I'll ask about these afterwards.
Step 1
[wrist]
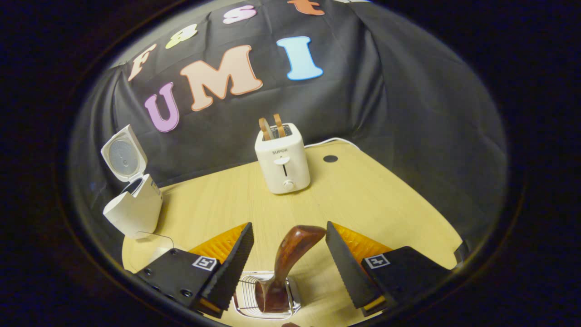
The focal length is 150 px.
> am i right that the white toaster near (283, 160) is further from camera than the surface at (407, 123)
no
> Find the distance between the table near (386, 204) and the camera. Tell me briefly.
The depth at the table near (386, 204) is 0.305 metres.
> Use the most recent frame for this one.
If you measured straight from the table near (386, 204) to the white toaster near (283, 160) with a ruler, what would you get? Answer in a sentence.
The white toaster near (283, 160) lies at a distance from the table near (386, 204) of about 0.295 metres.
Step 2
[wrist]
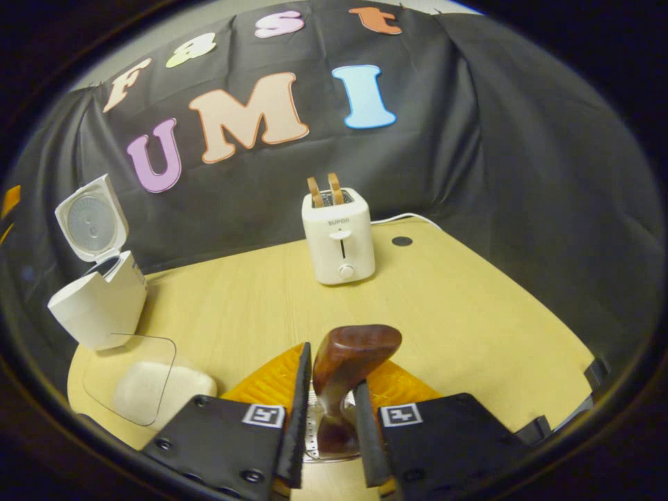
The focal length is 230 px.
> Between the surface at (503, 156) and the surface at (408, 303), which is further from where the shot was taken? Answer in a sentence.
Measured from the camera, the farther of the surface at (408, 303) and the surface at (503, 156) is the surface at (503, 156).
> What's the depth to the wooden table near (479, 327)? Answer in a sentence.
By my estimate, the wooden table near (479, 327) is 0.283 metres from the camera.
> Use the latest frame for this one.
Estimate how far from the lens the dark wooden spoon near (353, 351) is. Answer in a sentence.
The distance between the camera and the dark wooden spoon near (353, 351) comes out to 0.078 metres.
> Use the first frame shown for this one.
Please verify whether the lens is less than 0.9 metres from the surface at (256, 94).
yes
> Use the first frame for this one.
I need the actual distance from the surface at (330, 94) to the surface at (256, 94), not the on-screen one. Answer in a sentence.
The straight-line distance between the surface at (330, 94) and the surface at (256, 94) is 0.344 metres.
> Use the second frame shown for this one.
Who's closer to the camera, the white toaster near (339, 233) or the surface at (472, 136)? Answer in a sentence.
Of the white toaster near (339, 233) and the surface at (472, 136), the camera is closer to the white toaster near (339, 233).
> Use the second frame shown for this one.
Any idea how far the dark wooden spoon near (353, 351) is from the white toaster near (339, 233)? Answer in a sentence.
Measured point to point, the dark wooden spoon near (353, 351) and the white toaster near (339, 233) are 0.326 metres apart.
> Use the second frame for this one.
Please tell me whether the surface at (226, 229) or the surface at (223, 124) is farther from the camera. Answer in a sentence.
Of the two, the surface at (226, 229) and the surface at (223, 124), the farther is the surface at (226, 229).
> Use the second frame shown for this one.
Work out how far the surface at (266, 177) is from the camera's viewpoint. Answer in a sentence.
The distance between the camera and the surface at (266, 177) comes out to 0.665 metres.
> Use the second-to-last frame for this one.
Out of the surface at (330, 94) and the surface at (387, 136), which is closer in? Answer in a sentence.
Of the two, the surface at (330, 94) and the surface at (387, 136), the one nearest the camera is the surface at (330, 94).
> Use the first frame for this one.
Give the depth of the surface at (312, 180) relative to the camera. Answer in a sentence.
By my estimate, the surface at (312, 180) is 0.454 metres from the camera.
